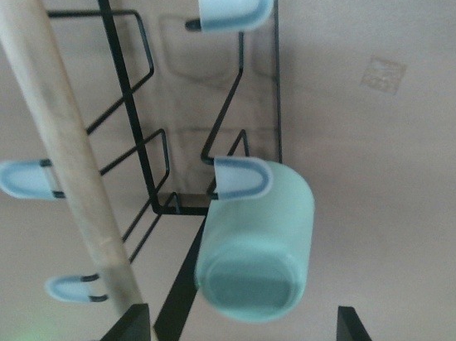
* **the rod located at (26, 33) compared to the cup located at (251, 269), nearer:** the rod
* **the cup located at (251, 269) span across:** 64mm
* **real distance the rod located at (26, 33) to the cup located at (251, 269):** 132mm
* **approx. length of the cup located at (251, 269):** 101mm
